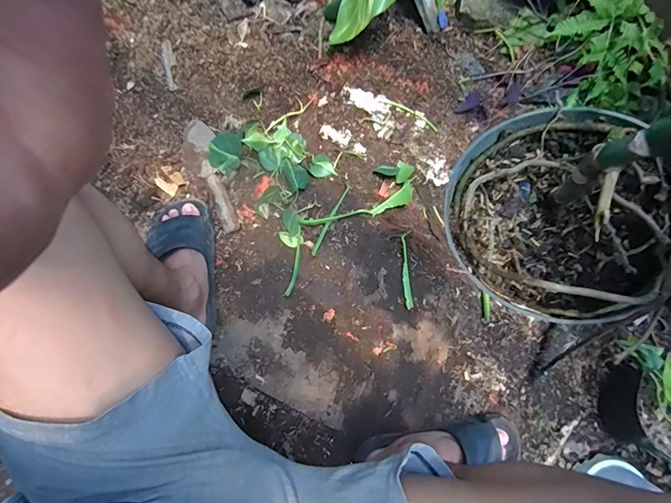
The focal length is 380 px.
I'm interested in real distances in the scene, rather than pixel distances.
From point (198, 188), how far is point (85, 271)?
20.36 inches

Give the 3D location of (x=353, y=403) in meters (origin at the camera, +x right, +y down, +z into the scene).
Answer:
(0.032, 0.274, 0.678)

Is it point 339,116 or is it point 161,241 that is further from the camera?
point 339,116

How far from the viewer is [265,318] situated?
2.334 ft

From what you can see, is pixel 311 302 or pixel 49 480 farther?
pixel 311 302

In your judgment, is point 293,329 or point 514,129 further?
point 293,329

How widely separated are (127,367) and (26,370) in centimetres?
7.1

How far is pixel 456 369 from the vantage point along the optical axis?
0.700 metres

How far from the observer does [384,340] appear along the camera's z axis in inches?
27.88

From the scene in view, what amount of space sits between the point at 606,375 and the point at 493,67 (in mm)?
683

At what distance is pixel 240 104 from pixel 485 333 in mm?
710

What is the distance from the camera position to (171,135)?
0.814m

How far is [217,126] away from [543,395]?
33.87 inches

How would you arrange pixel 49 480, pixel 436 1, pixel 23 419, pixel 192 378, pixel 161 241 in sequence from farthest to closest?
pixel 436 1, pixel 161 241, pixel 192 378, pixel 49 480, pixel 23 419

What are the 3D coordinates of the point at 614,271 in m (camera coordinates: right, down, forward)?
(0.218, 0.016, 0.294)

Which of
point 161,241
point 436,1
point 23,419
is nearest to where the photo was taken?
point 23,419

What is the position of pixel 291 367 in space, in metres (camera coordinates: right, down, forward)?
(-0.079, 0.212, 0.691)

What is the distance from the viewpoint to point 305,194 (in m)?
0.771

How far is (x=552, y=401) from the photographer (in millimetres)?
705

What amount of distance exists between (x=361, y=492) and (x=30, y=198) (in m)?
0.411

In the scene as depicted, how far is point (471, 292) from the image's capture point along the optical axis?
2.385ft

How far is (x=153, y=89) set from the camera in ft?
2.771

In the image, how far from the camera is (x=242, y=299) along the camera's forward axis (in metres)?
0.717
